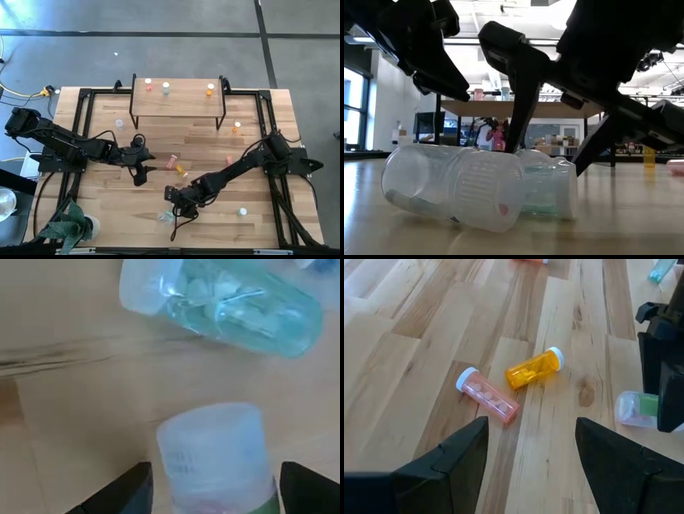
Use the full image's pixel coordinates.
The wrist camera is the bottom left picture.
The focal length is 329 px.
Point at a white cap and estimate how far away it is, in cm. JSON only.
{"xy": [212, 451], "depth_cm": 8.8}
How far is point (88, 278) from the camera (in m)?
0.09
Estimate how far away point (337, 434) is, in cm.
14.9
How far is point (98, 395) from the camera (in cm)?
9.4
